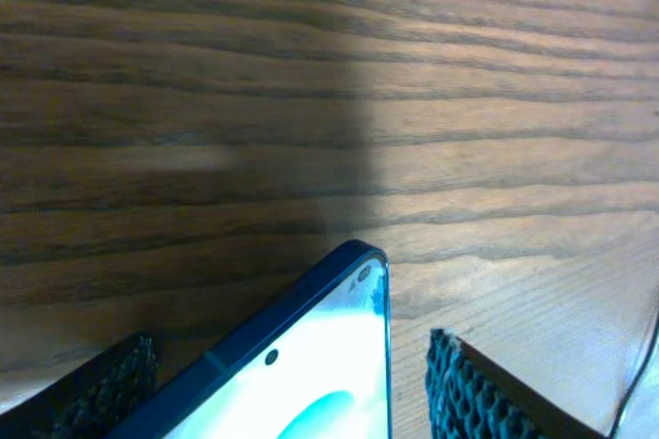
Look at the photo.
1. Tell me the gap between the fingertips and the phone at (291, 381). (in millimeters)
10mm
